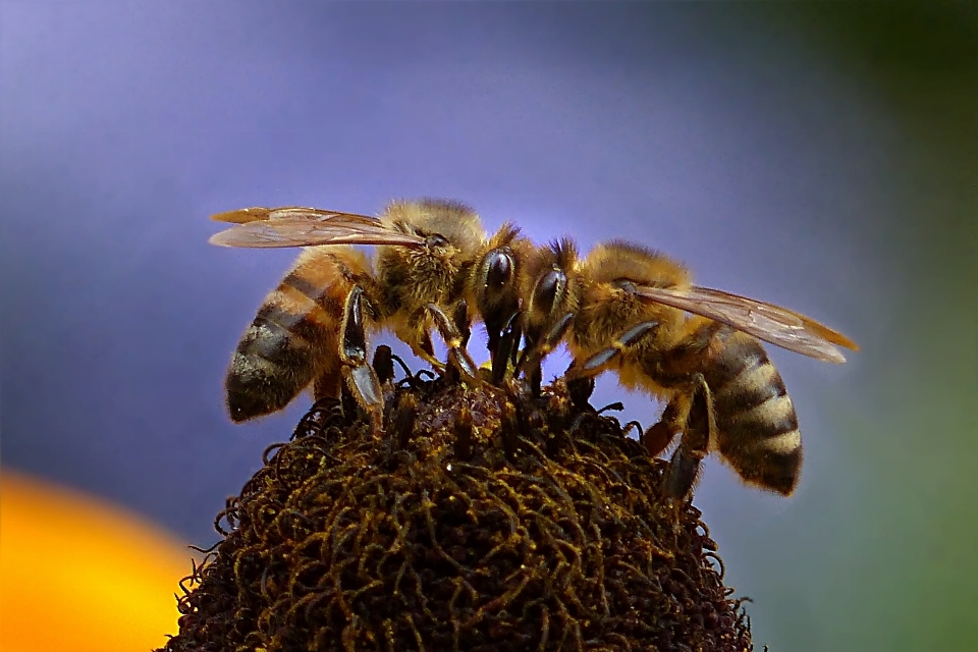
How far is the honey bee near (678, 356) from me, looking through this camera? 2.1 in
Work out how far the point at (551, 390) is from the camera's viewpoint. 2.0 in
What is the distance between the camera and the point at (557, 475)? 1.9 in
Please verify whether the lens is less than 0.7 in from the point at (464, 543). Return a boolean. false
